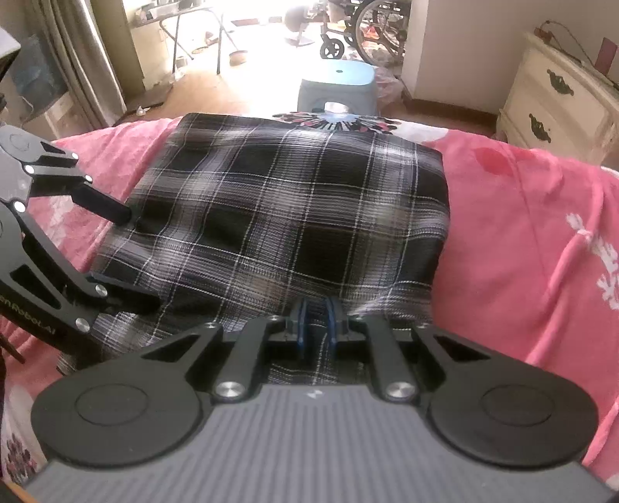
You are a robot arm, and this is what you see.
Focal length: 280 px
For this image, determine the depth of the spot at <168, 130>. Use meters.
0.277 m
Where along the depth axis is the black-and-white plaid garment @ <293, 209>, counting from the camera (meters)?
0.180 m
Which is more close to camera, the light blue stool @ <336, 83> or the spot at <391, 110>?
The light blue stool @ <336, 83>
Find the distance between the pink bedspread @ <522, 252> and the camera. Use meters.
0.194 m
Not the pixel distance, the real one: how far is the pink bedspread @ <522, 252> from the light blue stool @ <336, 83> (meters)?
0.810 m
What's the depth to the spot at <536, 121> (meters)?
0.698 m
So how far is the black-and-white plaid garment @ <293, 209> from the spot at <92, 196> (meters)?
0.151 m
